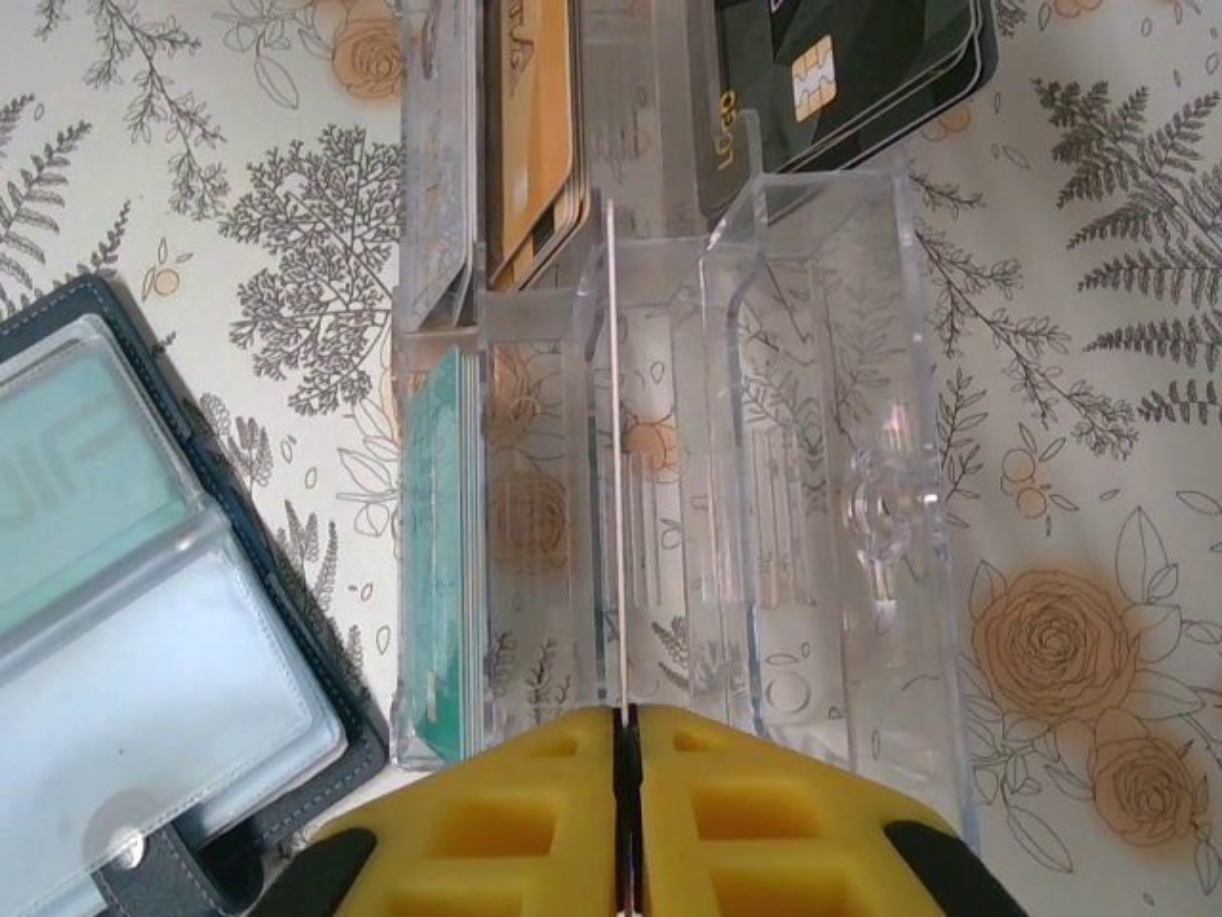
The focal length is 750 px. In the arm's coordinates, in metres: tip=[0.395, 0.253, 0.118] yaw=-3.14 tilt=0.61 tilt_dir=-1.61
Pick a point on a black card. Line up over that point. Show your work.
Black card: pixel (841, 77)
Where the gripper would land: (610, 662)
Error right in the picture ≈ 0.035 m
Error up in the picture ≈ 0.095 m
Picture right, in the arm's axes = (cos(yaw), sin(yaw)) = (cos(-3.14), sin(-3.14)) = (-1.000, -0.002)
Picture up, in the arm's axes = (-sin(yaw), cos(yaw)) = (0.002, -1.000)
Move = error right * picture right + error up * picture up = 0.035 * (-1.000, -0.002) + 0.095 * (0.002, -1.000) = (-0.035, -0.095) m
Target = tip + move = (0.395, 0.253) + (-0.035, -0.095) = (0.360, 0.158) m
Distance to move = sqrt((-0.035)^2 + (-0.095)^2) = 0.101 m
Lined up before moving (within 0.02 m)? 0.101 >= 0.02, so no
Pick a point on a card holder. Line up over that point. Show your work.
Card holder: pixel (134, 631)
Where the gripper would land: (610, 662)
Error right in the picture ≈ -0.118 m
Error up in the picture ≈ 0.009 m
Picture right, in the arm's axes = (cos(yaw), sin(yaw)) = (cos(-3.14), sin(-3.14)) = (-1.000, -0.002)
Picture up, in the arm's axes = (-sin(yaw), cos(yaw)) = (0.002, -1.000)
Move = error right * picture right + error up * picture up = -0.118 * (-1.000, -0.002) + 0.009 * (0.002, -1.000) = (0.118, -0.009) m
Target = tip + move = (0.395, 0.253) + (0.118, -0.009) = (0.513, 0.244) m
Distance to move = sqrt(0.118^2 + (-0.009)^2) = 0.118 m
Lined up before moving (within 0.02 m)? 0.118 >= 0.02, so no
